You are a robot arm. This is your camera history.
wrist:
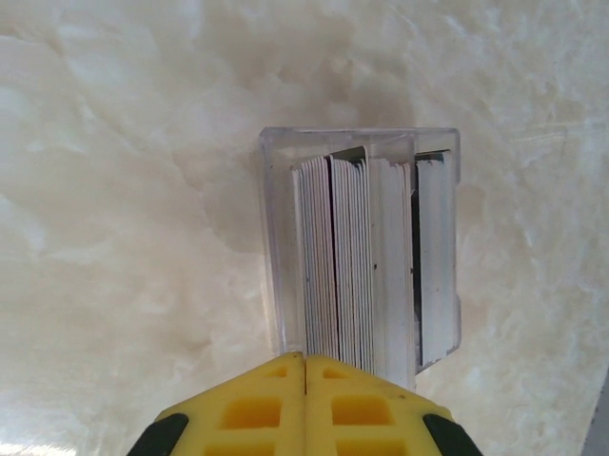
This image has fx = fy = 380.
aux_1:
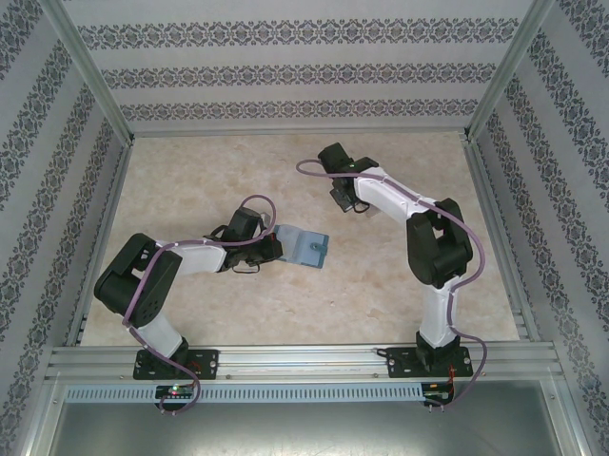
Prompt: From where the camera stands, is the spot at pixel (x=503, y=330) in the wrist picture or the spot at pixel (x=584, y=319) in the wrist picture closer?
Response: Comparing the spot at pixel (x=503, y=330) in the wrist picture and the spot at pixel (x=584, y=319) in the wrist picture, the smaller distance from the camera belongs to the spot at pixel (x=503, y=330) in the wrist picture.

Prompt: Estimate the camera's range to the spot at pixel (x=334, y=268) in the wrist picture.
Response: Along the camera's viewing axis, the spot at pixel (x=334, y=268) in the wrist picture is 11.9 cm out.

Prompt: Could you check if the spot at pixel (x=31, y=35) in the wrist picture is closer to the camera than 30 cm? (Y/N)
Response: Y

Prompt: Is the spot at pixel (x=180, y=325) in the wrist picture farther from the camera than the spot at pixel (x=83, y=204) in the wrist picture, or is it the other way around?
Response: Between the spot at pixel (x=180, y=325) in the wrist picture and the spot at pixel (x=83, y=204) in the wrist picture, the greater distance from the camera belongs to the spot at pixel (x=180, y=325) in the wrist picture.

